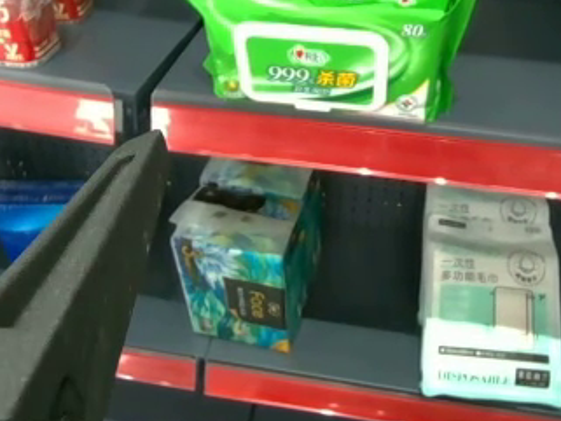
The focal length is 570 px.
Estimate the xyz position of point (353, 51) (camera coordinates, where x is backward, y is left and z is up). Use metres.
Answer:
(-0.404, -0.053, 0.114)

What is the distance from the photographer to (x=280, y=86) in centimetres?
44.2

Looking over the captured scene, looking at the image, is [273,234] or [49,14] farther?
[273,234]

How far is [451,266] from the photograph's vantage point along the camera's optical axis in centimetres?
71.6

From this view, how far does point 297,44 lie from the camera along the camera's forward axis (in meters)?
0.411

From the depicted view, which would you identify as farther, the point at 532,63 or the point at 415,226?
the point at 415,226

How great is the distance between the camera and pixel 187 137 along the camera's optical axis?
0.484 metres

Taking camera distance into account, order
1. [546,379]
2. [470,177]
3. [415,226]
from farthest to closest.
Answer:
[415,226], [546,379], [470,177]

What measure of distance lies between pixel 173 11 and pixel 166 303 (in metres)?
0.389

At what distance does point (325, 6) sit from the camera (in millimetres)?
396

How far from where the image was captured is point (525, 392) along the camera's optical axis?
669 millimetres

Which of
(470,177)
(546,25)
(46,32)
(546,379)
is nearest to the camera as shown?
(470,177)

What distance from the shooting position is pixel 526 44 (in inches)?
21.63

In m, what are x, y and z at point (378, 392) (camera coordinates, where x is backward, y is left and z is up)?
(-0.695, -0.119, -0.218)

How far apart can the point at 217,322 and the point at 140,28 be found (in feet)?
1.177

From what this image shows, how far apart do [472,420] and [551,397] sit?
0.321ft

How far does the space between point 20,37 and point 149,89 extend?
0.110m

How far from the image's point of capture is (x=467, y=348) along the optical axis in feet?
2.250

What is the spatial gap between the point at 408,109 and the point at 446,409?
0.414 meters

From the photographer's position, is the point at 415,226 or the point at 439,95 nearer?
the point at 439,95

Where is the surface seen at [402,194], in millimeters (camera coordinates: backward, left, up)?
(-862, -187, 24)

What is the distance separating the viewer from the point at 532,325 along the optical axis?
2.255 ft

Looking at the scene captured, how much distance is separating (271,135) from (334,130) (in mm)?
51
